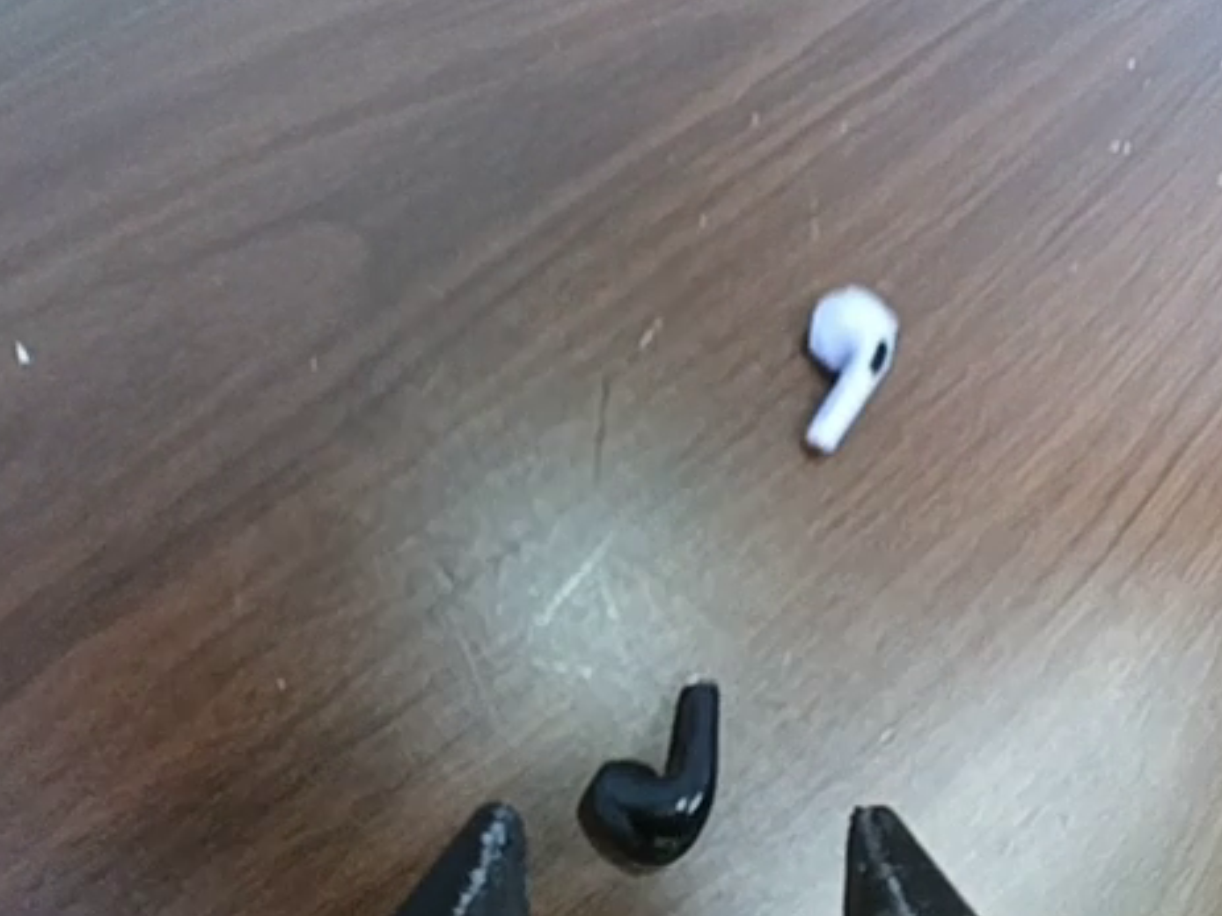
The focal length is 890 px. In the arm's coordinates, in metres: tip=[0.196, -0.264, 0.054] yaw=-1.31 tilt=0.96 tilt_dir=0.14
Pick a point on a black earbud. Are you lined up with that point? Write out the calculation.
Black earbud: at (645, 817)
Where the gripper would land if it went straight down: (642, 850)
Offset right in the image: about 0.001 m
Offset up in the image: about 0.006 m
Image right, in the arm's axes = (cos(yaw), sin(yaw)) = (cos(-1.31), sin(-1.31)) = (0.258, -0.966)
Image up, in the arm's axes = (-sin(yaw), cos(yaw)) = (0.966, 0.258)
Move = offset right * image right + offset up * image up = 0.001 * (0.258, -0.966) + 0.006 * (0.966, 0.258) = (0.006, 0.001) m
Target = tip + move = (0.196, -0.264) + (0.006, 0.001) = (0.202, -0.263) m
Distance to move = sqrt(0.006^2 + 0.001^2) = 0.006 m
Lined up (within 0.02 m)? 0.006 < 0.02, so yes
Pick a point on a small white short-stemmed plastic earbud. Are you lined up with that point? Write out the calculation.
Small white short-stemmed plastic earbud: at (851, 333)
Where the gripper would land if it went straight down: (642, 850)
Offset right in the image: about 0.037 m
Offset up in the image: about 0.094 m
Image right, in the arm's axes = (cos(yaw), sin(yaw)) = (cos(-1.31), sin(-1.31)) = (0.258, -0.966)
Image up, in the arm's axes = (-sin(yaw), cos(yaw)) = (0.966, 0.258)
Move = offset right * image right + offset up * image up = 0.037 * (0.258, -0.966) + 0.094 * (0.966, 0.258) = (0.100, -0.011) m
Target = tip + move = (0.196, -0.264) + (0.100, -0.011) = (0.296, -0.275) m
Distance to move = sqrt(0.100^2 + (-0.011)^2) = 0.101 m
Lined up (within 0.02 m)? 0.101 >= 0.02, so no
